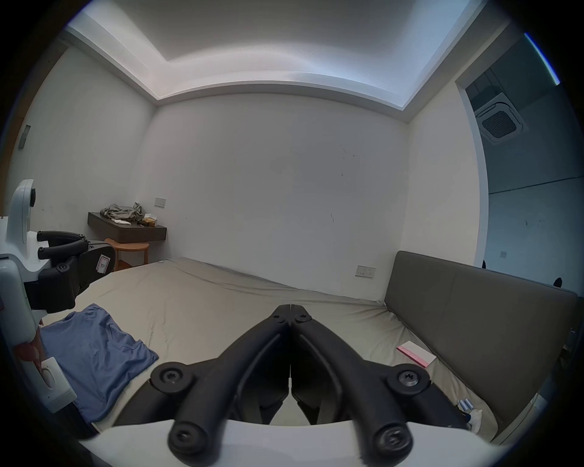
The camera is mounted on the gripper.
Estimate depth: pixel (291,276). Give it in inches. about 57.7 inches
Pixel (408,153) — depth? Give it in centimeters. about 136.2 centimeters
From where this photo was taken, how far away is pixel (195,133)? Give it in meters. about 1.500 meters
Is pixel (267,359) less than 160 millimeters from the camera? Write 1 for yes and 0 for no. 1
